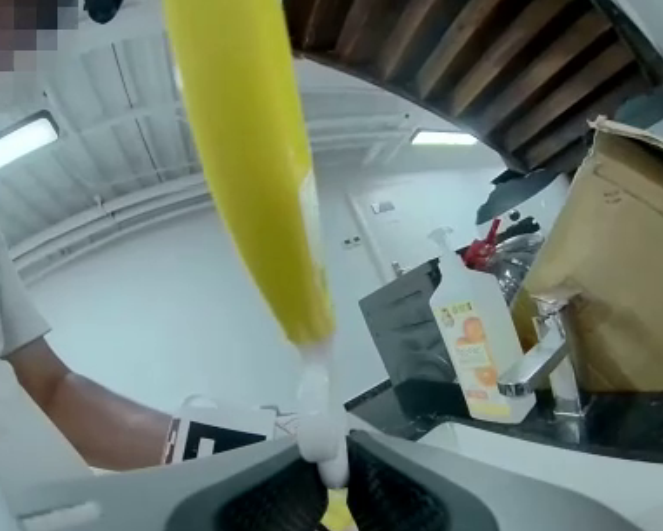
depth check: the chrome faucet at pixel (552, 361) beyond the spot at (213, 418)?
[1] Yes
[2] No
1
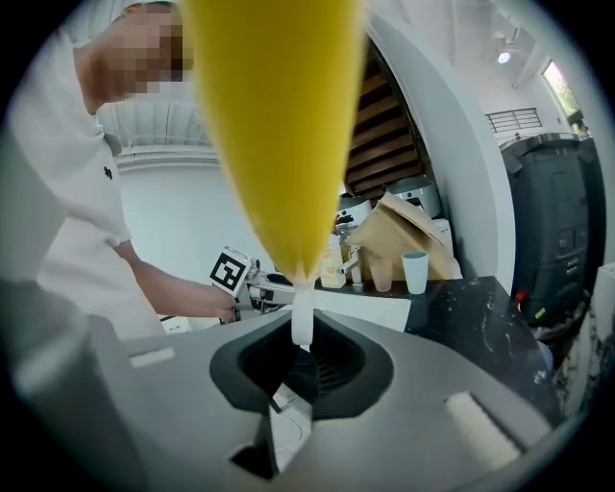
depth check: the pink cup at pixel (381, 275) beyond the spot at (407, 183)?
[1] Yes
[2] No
2
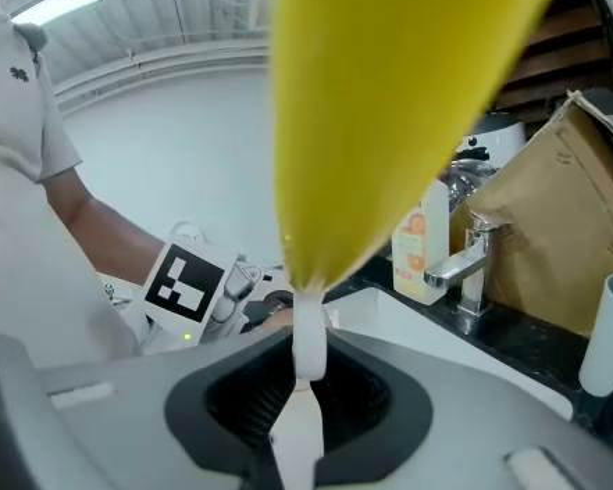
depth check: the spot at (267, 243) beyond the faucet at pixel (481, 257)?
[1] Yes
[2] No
1
